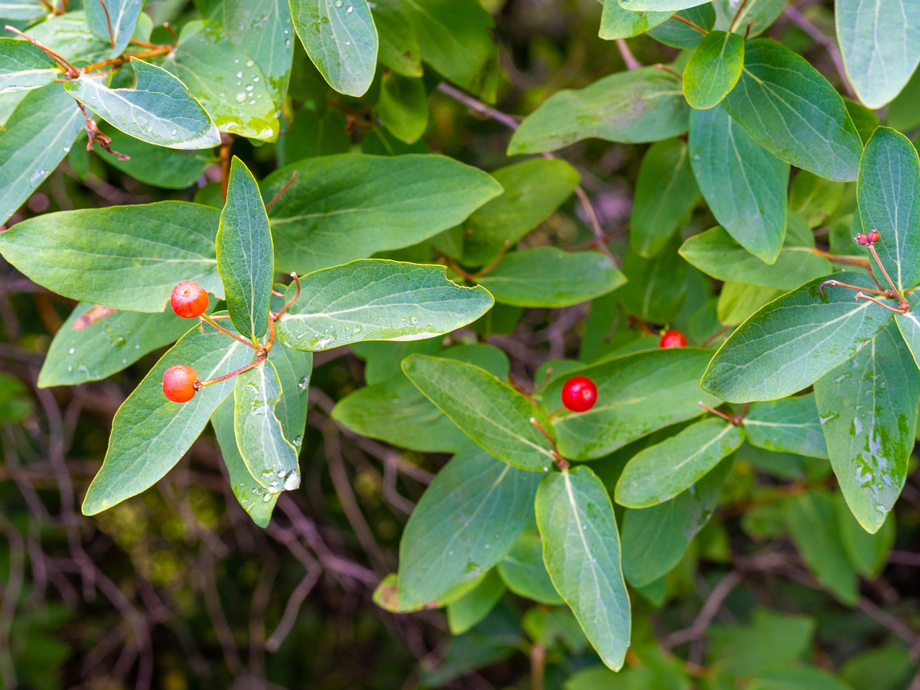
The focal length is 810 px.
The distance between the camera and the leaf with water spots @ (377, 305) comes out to 0.146 m.
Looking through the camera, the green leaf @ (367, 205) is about 0.182 m away.
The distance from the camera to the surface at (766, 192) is 0.181 m.
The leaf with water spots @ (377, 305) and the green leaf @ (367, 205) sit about 0.044 m from each other.
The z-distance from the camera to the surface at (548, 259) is 0.214 m.
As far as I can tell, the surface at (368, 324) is 0.144 m from the camera.
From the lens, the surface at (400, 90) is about 0.218 m away.
